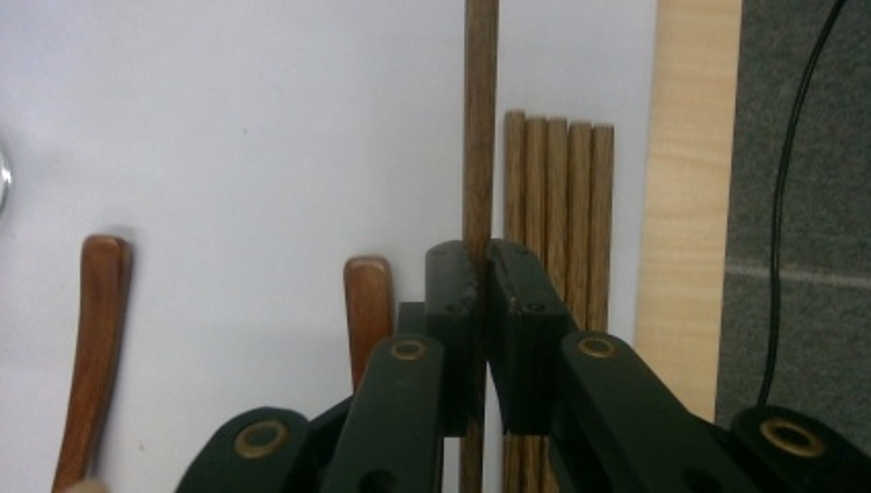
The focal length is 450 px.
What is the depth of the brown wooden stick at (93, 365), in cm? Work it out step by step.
Actual size: about 1.3 cm
Edge pixels: (74, 363), (115, 368)
Size in the image = sqrt((115 - 74)^2 + (368 - 363)^2) = 41 px
Depth = focal length * actual size / size in the image = 450 * 1.3 / 41 = 14.3 cm
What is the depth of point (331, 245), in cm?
15.7
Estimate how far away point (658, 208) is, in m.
0.171
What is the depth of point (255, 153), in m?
0.161
